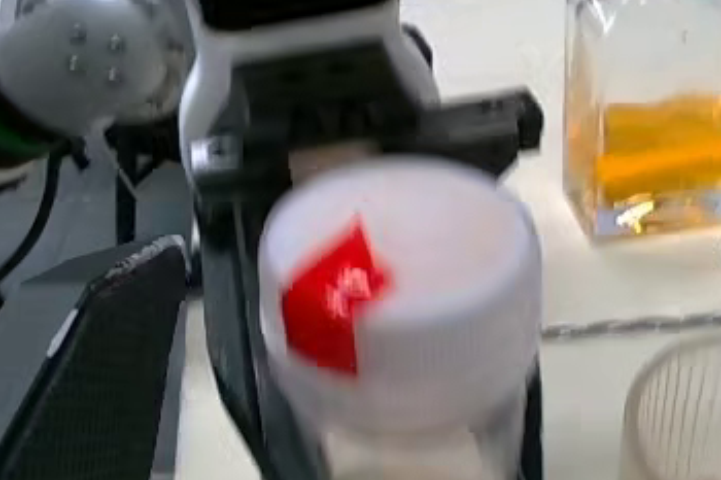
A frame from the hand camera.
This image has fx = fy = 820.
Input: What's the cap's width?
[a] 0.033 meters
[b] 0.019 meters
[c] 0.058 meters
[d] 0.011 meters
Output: a
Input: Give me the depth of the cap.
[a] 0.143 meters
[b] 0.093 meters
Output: b
